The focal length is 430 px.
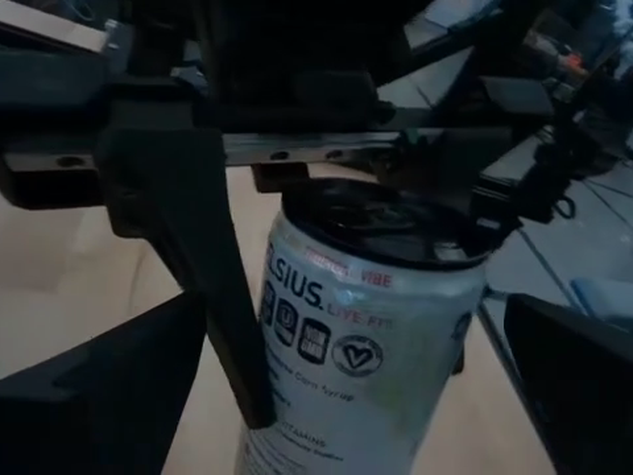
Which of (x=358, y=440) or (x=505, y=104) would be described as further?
(x=505, y=104)

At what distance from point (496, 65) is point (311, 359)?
20.34 inches

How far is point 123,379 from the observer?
2.72 inches

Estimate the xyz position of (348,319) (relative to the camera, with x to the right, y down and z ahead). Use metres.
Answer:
(0.007, 0.018, 0.096)

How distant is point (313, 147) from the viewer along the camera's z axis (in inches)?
5.69

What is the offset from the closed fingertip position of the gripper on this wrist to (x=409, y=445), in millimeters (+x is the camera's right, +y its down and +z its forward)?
(12, 37, 6)

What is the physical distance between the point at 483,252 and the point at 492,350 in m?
0.360

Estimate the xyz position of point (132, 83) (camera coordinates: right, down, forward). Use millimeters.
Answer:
(-44, -37, 104)

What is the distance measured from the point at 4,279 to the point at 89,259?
52 mm

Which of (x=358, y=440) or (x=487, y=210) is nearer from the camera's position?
(x=358, y=440)

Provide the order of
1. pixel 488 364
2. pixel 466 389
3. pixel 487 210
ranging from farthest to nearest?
1. pixel 487 210
2. pixel 488 364
3. pixel 466 389

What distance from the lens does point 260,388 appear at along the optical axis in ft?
0.364

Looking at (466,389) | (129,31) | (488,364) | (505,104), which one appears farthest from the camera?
(129,31)

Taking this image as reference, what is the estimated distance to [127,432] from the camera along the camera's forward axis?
0.234ft

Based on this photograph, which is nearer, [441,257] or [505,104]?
[441,257]

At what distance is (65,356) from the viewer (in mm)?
69

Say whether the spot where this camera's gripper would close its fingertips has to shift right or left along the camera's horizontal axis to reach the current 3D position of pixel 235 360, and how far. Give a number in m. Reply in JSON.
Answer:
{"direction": "left", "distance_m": 0.034}

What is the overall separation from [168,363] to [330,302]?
0.036 m

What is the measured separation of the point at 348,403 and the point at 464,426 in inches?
10.90

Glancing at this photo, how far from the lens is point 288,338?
0.105m

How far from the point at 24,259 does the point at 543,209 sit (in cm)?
71.3

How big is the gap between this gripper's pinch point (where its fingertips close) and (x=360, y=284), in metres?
0.019

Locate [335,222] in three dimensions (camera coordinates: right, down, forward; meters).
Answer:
(0.005, -0.004, 0.101)

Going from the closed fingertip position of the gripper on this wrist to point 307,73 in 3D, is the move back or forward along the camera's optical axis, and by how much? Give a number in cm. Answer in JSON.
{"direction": "forward", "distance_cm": 2.3}

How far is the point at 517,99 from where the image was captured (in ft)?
0.495

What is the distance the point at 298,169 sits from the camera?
0.158 m

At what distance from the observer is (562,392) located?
85mm
